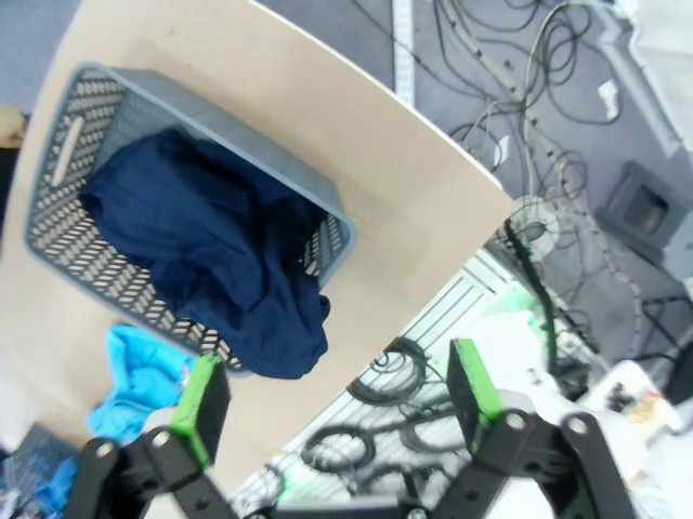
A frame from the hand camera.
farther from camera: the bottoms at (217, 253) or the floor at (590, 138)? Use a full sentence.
Checking the bottoms at (217, 253) against the floor at (590, 138), the farther from the camera turns out to be the floor.
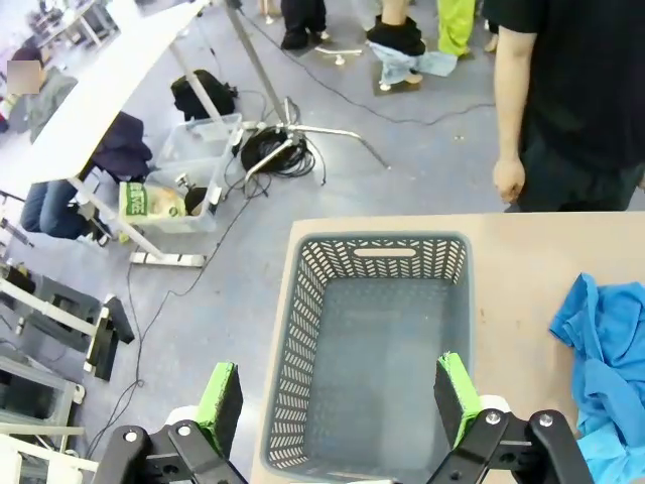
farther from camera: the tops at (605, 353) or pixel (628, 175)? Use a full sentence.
Checking the tops at (605, 353) against pixel (628, 175), the farther from the camera turns out to be pixel (628, 175).
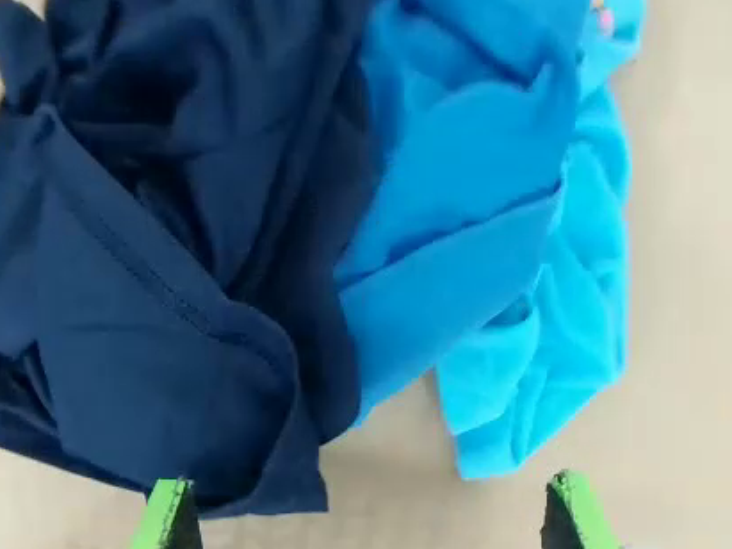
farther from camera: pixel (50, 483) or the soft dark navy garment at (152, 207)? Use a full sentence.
Checking pixel (50, 483) against the soft dark navy garment at (152, 207), the farther from the camera turns out to be pixel (50, 483).
